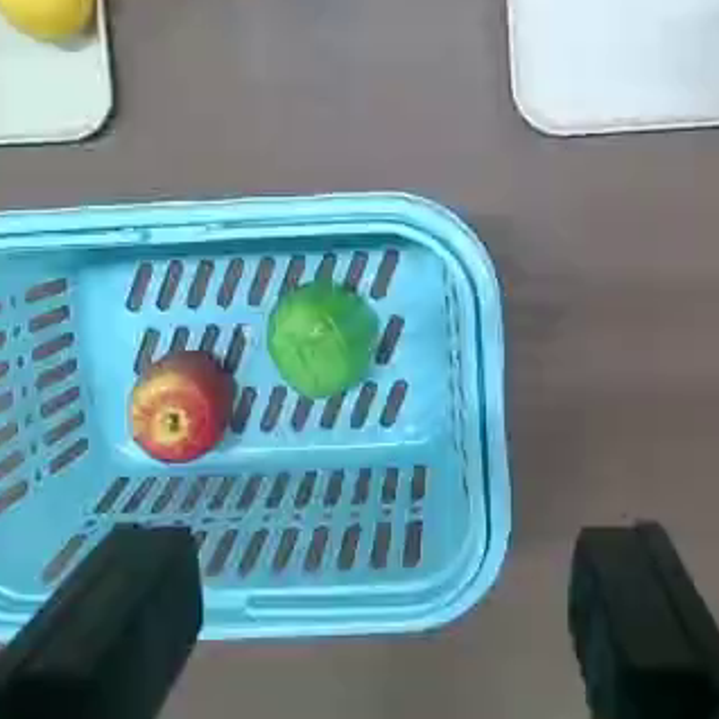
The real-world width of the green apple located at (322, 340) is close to 0.077 m.
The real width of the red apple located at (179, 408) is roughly 0.064 m.
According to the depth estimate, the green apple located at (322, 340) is 0.556 m from the camera.
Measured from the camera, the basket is 0.446 m away.
